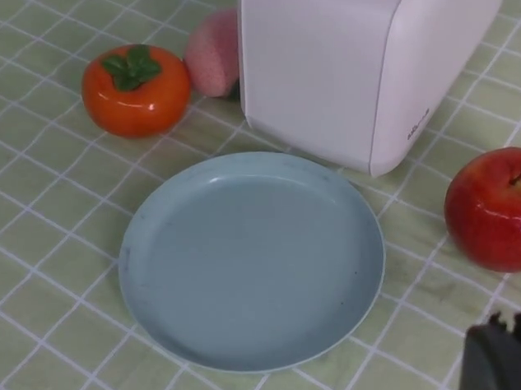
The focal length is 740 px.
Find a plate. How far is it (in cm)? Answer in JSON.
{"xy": [252, 258], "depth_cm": 54.6}
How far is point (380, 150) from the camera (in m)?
0.531
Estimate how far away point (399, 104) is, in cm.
49.9
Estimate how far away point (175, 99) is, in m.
0.600
